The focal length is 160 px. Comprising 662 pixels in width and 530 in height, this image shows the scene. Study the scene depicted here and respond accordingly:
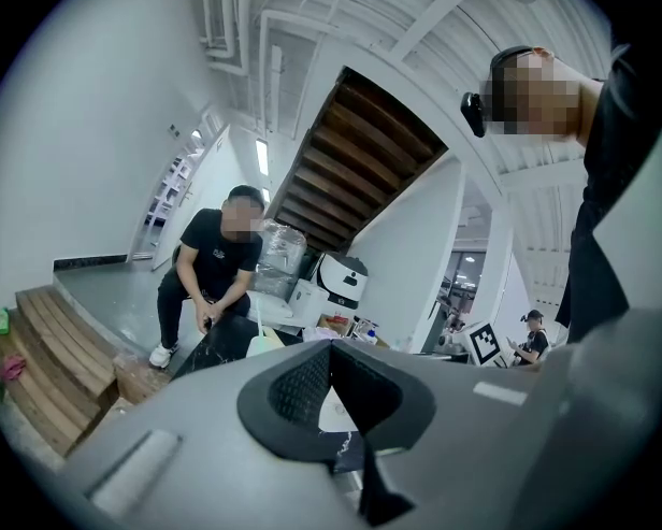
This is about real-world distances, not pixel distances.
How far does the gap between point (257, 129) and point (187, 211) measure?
159.3 centimetres

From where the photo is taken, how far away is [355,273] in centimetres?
169.8

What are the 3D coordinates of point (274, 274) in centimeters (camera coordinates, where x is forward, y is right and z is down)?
(153.2, -55.0, 9.5)

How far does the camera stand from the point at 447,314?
5.216ft

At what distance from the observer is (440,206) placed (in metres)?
1.363

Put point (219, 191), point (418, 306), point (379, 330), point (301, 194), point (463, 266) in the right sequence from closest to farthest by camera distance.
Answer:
point (418, 306), point (379, 330), point (301, 194), point (219, 191), point (463, 266)

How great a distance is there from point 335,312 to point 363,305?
0.411 metres

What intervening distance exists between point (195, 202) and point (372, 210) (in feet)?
8.217

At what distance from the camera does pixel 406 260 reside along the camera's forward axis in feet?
5.012

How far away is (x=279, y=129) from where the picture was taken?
188.6cm

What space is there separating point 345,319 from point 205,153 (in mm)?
2437

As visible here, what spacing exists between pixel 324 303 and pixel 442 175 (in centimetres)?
184.1

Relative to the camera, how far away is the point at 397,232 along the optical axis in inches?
72.78

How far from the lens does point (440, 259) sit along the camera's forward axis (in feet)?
3.877

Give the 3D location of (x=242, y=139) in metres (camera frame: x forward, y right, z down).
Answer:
(2.274, -1.607, -2.263)

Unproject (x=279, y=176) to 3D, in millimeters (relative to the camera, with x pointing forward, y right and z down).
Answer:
(3476, -1215, -2088)

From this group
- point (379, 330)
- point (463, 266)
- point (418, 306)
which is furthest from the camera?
point (463, 266)

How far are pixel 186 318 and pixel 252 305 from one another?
18.75 inches

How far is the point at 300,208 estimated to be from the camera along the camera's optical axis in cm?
236.0

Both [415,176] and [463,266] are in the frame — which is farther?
[463,266]

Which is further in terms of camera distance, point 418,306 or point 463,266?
point 463,266

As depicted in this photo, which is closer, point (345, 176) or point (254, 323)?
point (254, 323)

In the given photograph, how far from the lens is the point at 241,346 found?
39.6 centimetres
